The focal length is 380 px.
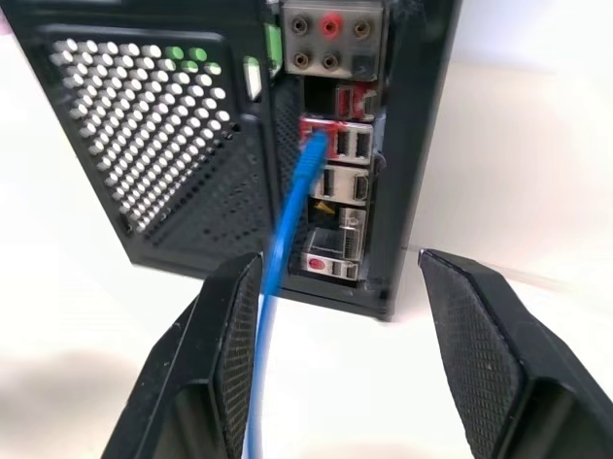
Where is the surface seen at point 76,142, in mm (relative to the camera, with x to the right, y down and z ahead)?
(-123, -47, 203)

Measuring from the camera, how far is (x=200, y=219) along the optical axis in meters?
0.22

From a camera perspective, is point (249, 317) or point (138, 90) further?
point (138, 90)

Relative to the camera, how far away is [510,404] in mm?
61

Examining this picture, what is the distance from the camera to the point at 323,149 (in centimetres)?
17.3

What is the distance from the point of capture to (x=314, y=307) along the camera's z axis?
253 millimetres

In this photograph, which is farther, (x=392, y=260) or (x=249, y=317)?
(x=392, y=260)

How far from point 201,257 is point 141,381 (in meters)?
0.19

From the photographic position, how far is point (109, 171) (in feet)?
0.70

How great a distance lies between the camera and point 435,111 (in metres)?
0.15

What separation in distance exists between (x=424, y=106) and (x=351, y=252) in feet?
0.30

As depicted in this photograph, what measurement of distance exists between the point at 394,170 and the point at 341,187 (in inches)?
1.09

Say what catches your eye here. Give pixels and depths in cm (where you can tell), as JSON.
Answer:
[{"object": "port", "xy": [362, 145], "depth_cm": 16.8}, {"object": "mesh vent", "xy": [143, 131]}]

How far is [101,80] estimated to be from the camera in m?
0.17

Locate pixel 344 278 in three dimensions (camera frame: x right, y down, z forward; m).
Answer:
(0.023, 0.029, 0.230)

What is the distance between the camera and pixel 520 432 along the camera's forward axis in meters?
0.06

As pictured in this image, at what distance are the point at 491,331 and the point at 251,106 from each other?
13.4 cm

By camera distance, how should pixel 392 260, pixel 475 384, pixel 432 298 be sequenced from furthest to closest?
pixel 392 260 > pixel 432 298 > pixel 475 384
